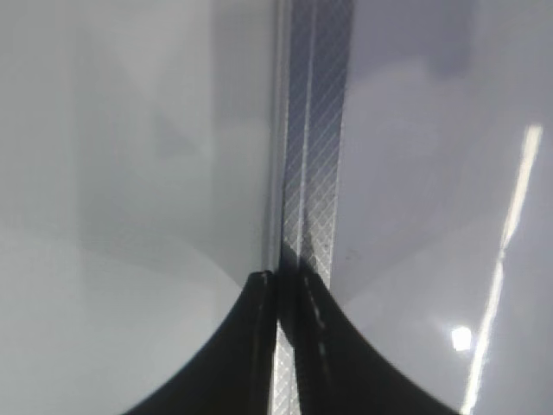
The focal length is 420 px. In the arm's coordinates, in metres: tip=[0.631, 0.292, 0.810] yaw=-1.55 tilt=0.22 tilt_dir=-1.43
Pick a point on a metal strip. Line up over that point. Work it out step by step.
Metal strip: pixel (317, 49)
Spot straight below the gripper: (272, 281)
Error right in the picture ~ 0.011 m
Error up in the picture ~ 0.071 m
Picture right, in the arm's axes = (cos(yaw), sin(yaw)) = (cos(-1.55), sin(-1.55)) = (0.021, -1.000)
Picture up, in the arm's axes = (-sin(yaw), cos(yaw)) = (1.000, 0.021)
Move = error right * picture right + error up * picture up = 0.011 * (0.021, -1.000) + 0.071 * (1.000, 0.021) = (0.071, -0.010) m
New position = tip + move = (0.631, 0.292) + (0.071, -0.010) = (0.702, 0.282) m
Distance to move = sqrt(0.071**2 + (-0.010)**2) = 0.072 m
Lined up before moving (within 0.02 m)? 0.072 >= 0.02, so no
